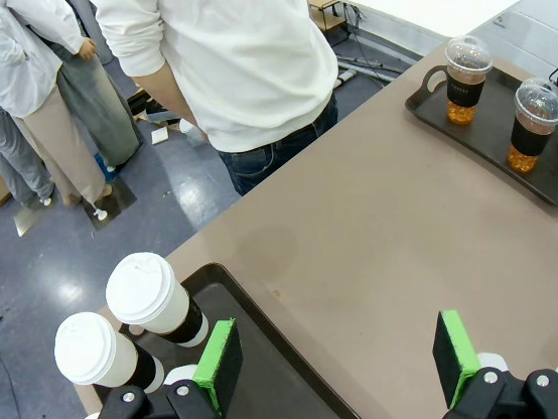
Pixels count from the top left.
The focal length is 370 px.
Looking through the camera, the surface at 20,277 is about 179 cm away.
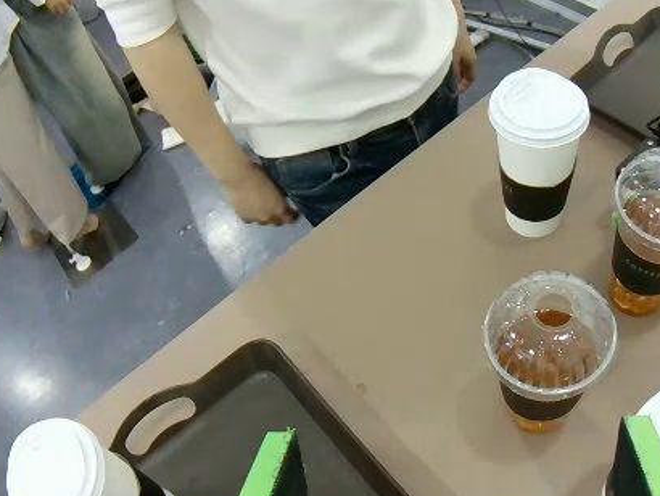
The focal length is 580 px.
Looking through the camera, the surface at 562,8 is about 226 cm away.
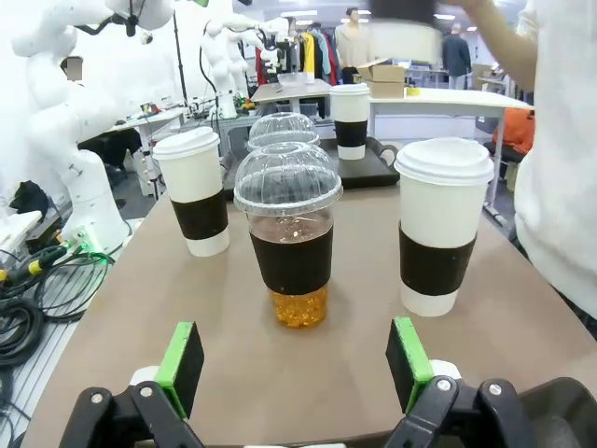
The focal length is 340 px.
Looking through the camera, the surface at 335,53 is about 403 cm away.
